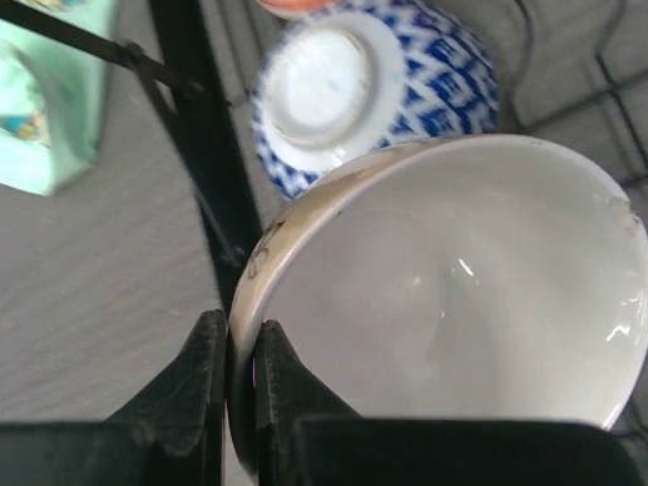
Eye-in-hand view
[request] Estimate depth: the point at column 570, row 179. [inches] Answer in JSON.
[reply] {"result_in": 5.7}
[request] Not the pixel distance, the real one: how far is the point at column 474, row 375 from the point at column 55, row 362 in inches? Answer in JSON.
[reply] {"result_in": 14.5}
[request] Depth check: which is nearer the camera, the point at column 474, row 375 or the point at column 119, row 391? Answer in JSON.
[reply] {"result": "point at column 474, row 375"}
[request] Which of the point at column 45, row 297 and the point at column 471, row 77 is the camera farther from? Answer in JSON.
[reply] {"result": "point at column 45, row 297"}
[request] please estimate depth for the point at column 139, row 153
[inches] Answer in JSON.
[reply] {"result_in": 15.4}
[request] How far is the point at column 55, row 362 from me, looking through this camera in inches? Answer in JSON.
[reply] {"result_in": 16.7}
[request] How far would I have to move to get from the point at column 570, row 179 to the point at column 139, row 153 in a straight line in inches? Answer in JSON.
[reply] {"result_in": 12.6}
